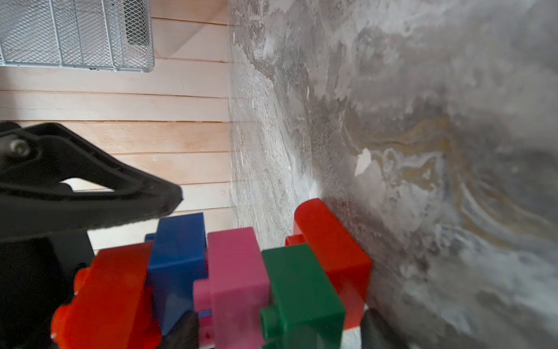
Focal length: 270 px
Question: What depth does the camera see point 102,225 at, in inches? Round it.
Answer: 4

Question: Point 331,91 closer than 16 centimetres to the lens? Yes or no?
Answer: Yes

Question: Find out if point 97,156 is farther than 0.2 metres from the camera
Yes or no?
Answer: No

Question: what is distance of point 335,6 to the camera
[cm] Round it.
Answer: 12

